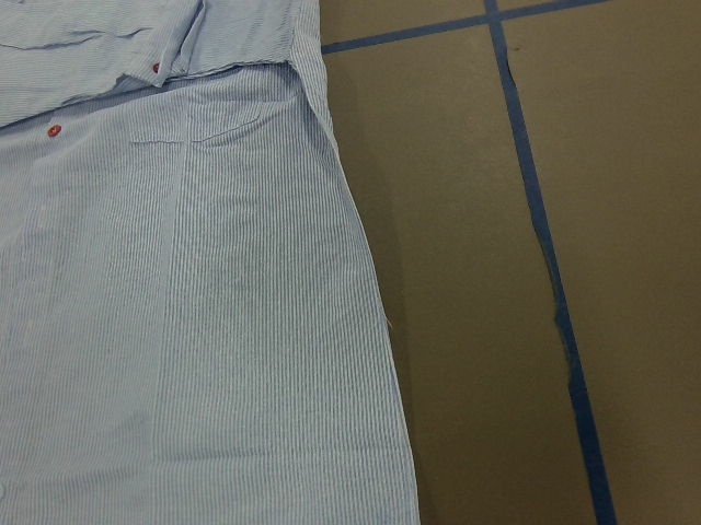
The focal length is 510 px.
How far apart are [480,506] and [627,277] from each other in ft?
0.538

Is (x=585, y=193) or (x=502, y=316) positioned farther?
(x=585, y=193)

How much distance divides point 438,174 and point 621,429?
0.198 meters

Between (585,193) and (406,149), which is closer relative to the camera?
(585,193)

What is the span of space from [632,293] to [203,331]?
277 millimetres

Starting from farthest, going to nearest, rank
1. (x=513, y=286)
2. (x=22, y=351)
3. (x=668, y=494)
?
(x=22, y=351)
(x=513, y=286)
(x=668, y=494)

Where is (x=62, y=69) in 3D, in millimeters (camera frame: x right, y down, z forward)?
(-270, -179, 472)

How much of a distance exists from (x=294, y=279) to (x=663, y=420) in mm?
236

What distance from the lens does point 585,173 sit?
345 mm

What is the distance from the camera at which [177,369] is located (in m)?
0.339

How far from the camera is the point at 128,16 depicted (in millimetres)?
490

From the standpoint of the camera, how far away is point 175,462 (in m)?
0.315

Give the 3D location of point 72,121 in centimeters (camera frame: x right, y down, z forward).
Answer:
(-24.3, -12.1, 44.1)

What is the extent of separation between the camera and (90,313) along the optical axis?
36.7 cm

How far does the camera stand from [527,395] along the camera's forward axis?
29.7cm

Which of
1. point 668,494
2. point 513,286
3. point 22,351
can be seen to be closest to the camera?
point 668,494

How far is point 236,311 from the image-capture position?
1.144 ft

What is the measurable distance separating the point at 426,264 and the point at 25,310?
29.8 centimetres

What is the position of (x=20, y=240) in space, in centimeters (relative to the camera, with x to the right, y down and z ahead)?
(-26.4, -1.7, 40.2)

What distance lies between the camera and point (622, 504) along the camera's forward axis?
268 millimetres

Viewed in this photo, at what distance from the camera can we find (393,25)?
427mm

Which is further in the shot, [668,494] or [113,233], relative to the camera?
[113,233]

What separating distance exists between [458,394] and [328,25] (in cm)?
32.7
